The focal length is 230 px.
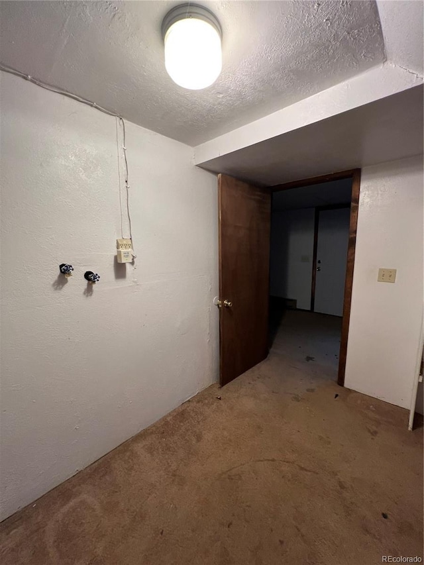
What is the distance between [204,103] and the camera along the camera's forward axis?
1.23 meters

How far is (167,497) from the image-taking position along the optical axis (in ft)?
3.98

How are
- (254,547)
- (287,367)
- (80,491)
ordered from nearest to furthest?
(254,547), (80,491), (287,367)

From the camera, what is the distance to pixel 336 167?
1.87m

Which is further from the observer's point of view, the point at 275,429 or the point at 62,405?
the point at 275,429

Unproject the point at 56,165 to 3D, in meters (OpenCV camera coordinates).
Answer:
(-0.78, -0.58, 1.15)

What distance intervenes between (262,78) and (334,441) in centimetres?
216

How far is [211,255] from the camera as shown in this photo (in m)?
2.01

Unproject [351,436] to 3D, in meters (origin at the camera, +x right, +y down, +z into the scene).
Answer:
(0.97, 1.07, 1.59)

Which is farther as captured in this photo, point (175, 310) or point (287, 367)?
point (287, 367)

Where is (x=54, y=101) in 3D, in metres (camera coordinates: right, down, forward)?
(-0.77, -0.89, 1.12)

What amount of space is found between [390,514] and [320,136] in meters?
2.02

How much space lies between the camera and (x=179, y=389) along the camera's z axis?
6.15ft

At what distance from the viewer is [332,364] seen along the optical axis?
252 cm

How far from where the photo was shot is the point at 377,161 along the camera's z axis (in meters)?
1.75

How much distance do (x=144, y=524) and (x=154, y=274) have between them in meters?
1.32

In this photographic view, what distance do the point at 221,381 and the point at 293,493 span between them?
3.22 feet

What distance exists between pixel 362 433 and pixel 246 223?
6.09 ft

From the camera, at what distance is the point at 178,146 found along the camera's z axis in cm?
168

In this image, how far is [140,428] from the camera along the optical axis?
164 cm

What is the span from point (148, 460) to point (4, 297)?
124 cm

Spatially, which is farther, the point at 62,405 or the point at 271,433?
the point at 271,433

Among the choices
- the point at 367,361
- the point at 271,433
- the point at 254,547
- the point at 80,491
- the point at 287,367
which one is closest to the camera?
the point at 254,547
